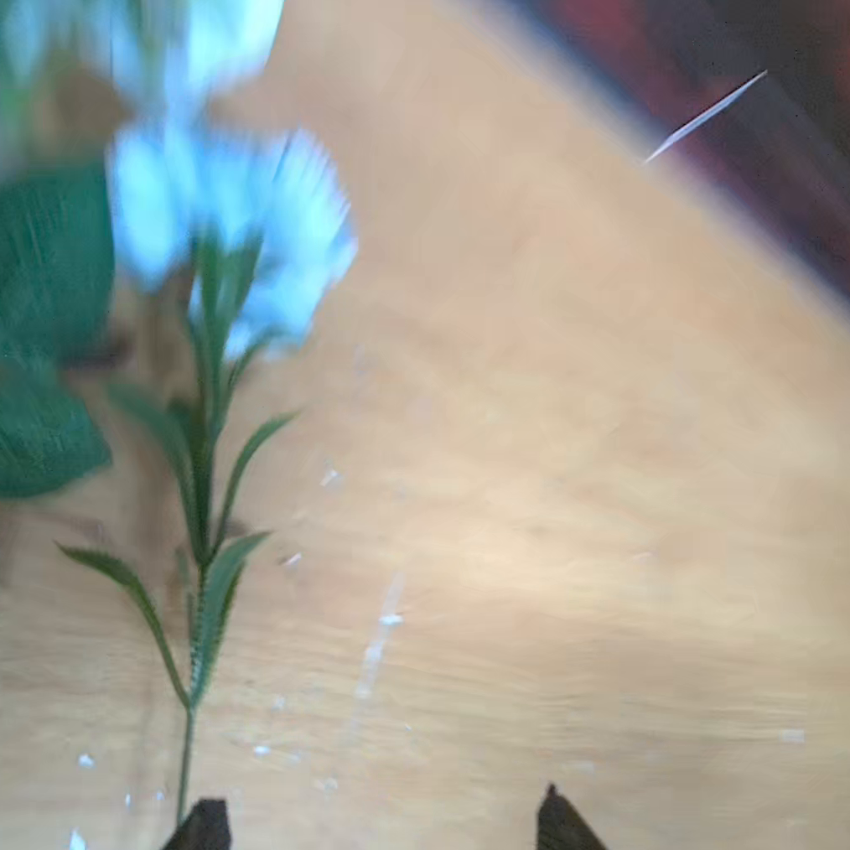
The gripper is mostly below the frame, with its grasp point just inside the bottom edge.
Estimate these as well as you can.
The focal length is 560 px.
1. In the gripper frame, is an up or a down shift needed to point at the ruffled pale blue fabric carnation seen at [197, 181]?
The gripper should go up.
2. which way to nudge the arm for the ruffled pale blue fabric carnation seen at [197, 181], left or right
The answer is left.
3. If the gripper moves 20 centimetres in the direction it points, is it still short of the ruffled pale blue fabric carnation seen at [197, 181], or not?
No
